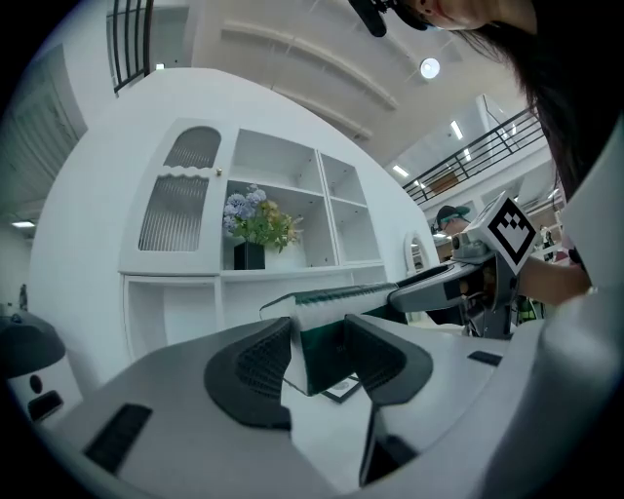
Prompt: Compared with the surface at (418, 200), is the pack at pixel (327, 306) closer to the camera?
Response: yes

Prompt: Find the distance between the surface at (392, 208) and the camera.
Response: 56.9 inches

Prompt: Next, the distance between the pack at pixel (327, 306) and the surface at (326, 147).
Response: 57.7 inches

Prompt: Is it the surface at (230, 195) or the surface at (341, 339) that's closer to the camera?
Response: the surface at (341, 339)

Prompt: If I drew a straight line from the surface at (341, 339) to the surface at (392, 208), how long would it be?
Response: 65.3 inches

Prompt: How far back from the lens is the surface at (257, 211)?
Response: 21.7 inches

Prompt: For this image, determine the depth of the surface at (399, 163).
Response: 173.9 inches

